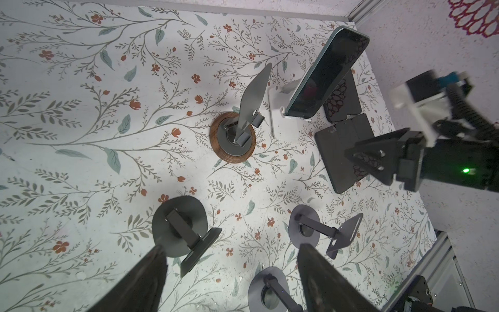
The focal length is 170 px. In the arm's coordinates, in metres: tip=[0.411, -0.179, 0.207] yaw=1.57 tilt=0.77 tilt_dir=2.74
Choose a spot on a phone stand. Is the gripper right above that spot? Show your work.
Phone stand: pixel (179, 218)
Going straight down, the gripper lands at: (188, 218)
Gap right in the picture ~ -0.015 m
Gap up in the picture ~ 0.003 m
Picture right, in the arm's axes = (cos(yaw), sin(yaw)) = (cos(1.57), sin(1.57)) = (0.001, 1.000)
Picture up, in the arm's axes = (-sin(yaw), cos(yaw)) = (-1.000, 0.001)
Move = gap right * picture right + gap up * picture up = -0.015 * (0.001, 1.000) + 0.003 * (-1.000, 0.001) = (-0.003, -0.015) m
Target = tip + move = (0.411, -0.179) + (-0.003, -0.015) = (0.408, -0.194) m
Length of the move = sqrt((-0.003)**2 + (-0.015)**2) = 0.015 m
Lined up (within 0.02 m)? 0.015 < 0.02, so yes
